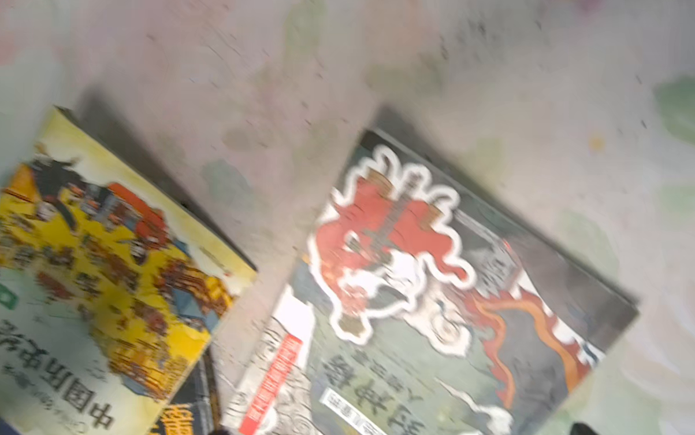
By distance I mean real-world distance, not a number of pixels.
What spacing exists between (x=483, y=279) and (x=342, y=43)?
16.2 cm

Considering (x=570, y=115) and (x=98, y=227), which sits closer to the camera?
(x=570, y=115)

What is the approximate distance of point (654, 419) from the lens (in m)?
0.189

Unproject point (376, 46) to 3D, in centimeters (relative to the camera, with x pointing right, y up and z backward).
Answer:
(2.0, 9.8, -24.0)

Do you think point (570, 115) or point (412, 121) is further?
point (412, 121)

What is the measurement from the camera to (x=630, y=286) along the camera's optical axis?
0.617 feet

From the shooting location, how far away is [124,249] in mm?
320

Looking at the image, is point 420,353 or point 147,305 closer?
point 420,353

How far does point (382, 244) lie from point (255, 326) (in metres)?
0.134

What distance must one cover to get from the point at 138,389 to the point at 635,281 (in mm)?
359

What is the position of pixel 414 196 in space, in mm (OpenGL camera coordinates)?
(40, 11, -224)

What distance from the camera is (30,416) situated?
351 millimetres

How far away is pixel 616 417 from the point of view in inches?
7.79

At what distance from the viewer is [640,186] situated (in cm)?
18.1

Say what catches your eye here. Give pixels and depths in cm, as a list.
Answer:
- beast book (429, 310): 23.5 cm

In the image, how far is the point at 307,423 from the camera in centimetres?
29.0

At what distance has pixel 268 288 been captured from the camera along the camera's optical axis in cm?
30.2

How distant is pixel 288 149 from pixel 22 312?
25.6 centimetres
